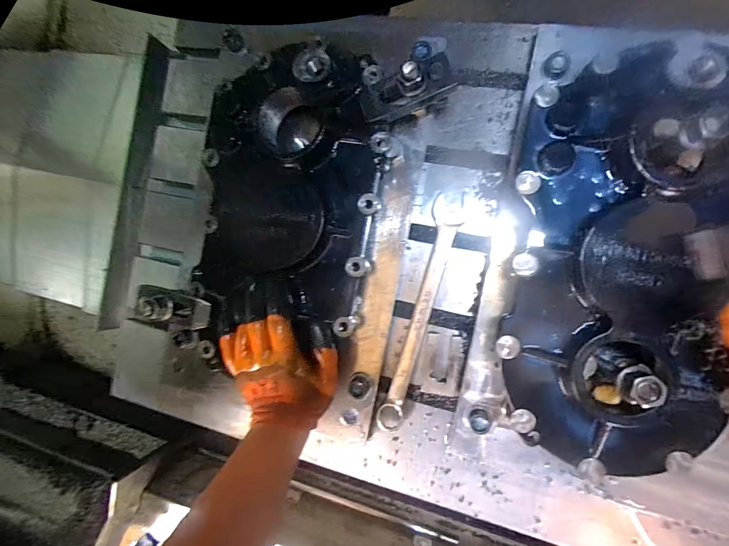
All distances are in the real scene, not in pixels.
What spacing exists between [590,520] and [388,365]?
0.942 ft

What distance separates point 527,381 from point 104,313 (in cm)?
68.3

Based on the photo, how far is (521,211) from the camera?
1.330ft

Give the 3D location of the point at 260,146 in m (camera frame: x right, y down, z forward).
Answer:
(-0.118, -0.143, 0.414)

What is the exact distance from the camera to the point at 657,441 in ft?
1.108

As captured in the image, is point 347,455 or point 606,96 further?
point 347,455

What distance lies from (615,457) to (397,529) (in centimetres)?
48.8

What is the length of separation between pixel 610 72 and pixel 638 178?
0.104m

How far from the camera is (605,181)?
0.348m

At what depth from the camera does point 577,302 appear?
352 mm

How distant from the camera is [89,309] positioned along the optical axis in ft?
2.390

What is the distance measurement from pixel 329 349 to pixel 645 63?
0.411 meters

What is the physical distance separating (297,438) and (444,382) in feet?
0.605

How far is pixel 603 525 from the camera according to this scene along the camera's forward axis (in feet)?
1.370

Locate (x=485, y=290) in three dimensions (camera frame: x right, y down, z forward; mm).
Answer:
(141, 21, 428)

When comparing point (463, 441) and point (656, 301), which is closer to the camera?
point (656, 301)

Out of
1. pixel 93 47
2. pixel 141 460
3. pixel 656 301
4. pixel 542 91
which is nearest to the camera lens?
pixel 656 301

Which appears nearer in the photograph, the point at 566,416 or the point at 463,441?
the point at 566,416

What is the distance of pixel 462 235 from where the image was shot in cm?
44.7

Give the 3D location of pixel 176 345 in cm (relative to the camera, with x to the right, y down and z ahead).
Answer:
(-24.6, 9.5, 47.8)

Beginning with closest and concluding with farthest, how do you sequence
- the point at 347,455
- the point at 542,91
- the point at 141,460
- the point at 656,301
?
the point at 656,301, the point at 542,91, the point at 347,455, the point at 141,460

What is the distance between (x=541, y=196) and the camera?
15.27 inches

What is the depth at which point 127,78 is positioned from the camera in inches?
32.18
